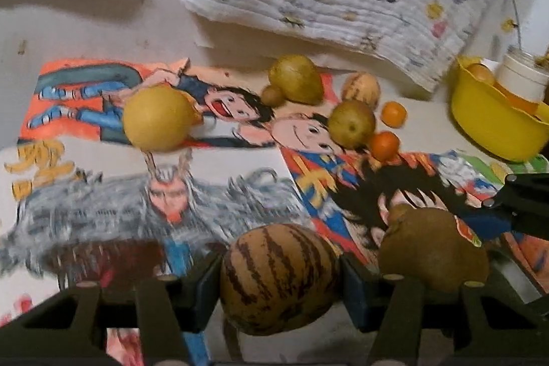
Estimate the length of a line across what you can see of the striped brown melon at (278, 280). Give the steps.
True size ~ 4.3 cm
Opposite edges: (266, 226), (290, 329)
Size in the image = sqrt((290 - 266)**2 + (329 - 226)**2) = 106 px
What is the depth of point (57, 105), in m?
0.304
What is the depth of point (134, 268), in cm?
20.8
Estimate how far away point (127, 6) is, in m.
0.355
